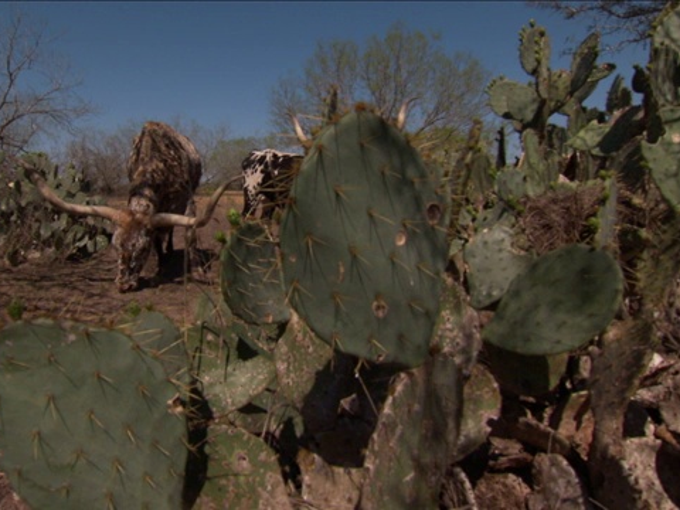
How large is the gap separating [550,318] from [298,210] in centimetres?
89

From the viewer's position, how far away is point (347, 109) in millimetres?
1286

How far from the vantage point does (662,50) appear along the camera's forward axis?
240 cm

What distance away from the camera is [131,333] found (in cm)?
149

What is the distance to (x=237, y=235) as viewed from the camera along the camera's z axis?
67.0 inches

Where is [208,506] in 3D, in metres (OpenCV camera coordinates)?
(-0.37, 0.71, 1.52)

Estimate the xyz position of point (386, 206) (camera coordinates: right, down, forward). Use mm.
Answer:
(105, -114, 1283)

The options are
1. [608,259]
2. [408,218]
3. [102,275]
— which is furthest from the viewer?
[102,275]

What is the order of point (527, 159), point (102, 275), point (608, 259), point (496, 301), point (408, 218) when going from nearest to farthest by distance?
point (408, 218), point (608, 259), point (496, 301), point (527, 159), point (102, 275)

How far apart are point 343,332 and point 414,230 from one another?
11.6 inches

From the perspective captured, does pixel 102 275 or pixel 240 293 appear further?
pixel 102 275

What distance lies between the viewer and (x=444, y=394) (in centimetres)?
146

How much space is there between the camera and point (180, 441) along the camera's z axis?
1.39 m

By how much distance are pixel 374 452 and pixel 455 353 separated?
411 mm

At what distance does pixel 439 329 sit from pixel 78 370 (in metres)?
1.00

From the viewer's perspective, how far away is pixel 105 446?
1.36 meters

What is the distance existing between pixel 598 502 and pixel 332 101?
1362 mm

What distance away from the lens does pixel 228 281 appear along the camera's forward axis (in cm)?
171

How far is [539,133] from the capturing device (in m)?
3.84

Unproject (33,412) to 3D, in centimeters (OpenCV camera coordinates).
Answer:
(-76, 39, 131)

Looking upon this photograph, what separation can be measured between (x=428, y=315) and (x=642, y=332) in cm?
76

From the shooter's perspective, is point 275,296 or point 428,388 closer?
point 428,388
